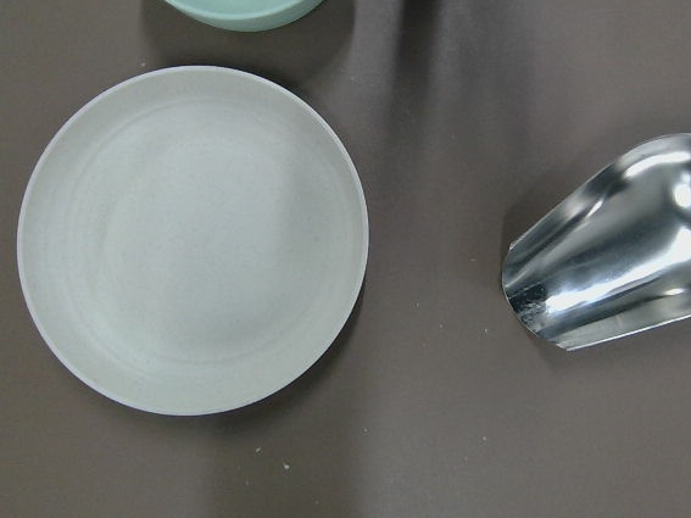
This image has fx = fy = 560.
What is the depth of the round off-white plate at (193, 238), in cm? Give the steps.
True size: about 19.9 cm
Opposite edges: (17, 240), (367, 240)
Apparent size = 367 - 17 = 350 px
Depth = focal length * true size / apparent size = 560 * 19.9 / 350 = 31.8 cm
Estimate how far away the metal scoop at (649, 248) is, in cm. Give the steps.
True size: about 9.7 cm
Opposite edges: (622, 156), (672, 321)
Apparent size = sqrt((672 - 622)^2 + (321 - 156)^2) = 172 px
Depth = focal length * true size / apparent size = 560 * 9.7 / 172 = 31.6 cm
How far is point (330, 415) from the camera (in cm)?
33.6
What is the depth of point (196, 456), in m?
0.334
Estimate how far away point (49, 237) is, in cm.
32.7
